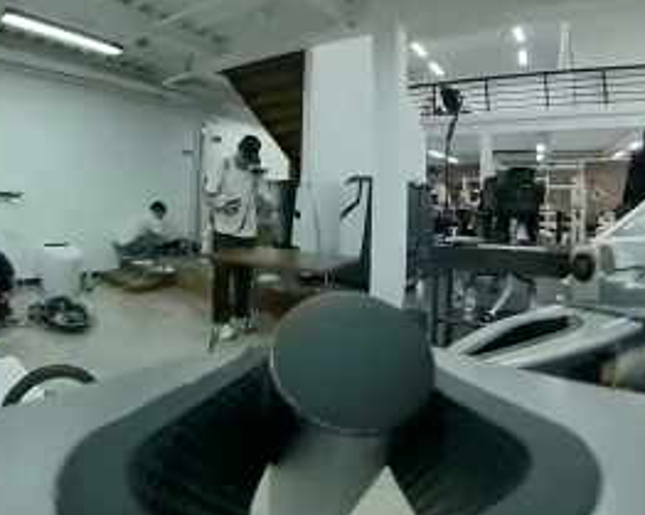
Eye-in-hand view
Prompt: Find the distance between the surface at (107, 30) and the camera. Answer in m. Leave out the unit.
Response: 3.194

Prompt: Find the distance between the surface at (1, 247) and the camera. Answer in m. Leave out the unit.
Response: 3.529

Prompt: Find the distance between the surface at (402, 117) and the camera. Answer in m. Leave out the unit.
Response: 2.923

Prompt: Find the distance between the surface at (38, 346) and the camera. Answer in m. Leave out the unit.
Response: 2.483

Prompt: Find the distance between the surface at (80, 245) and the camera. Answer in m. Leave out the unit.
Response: 4.380

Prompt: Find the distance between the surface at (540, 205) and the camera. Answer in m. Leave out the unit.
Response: 3.292

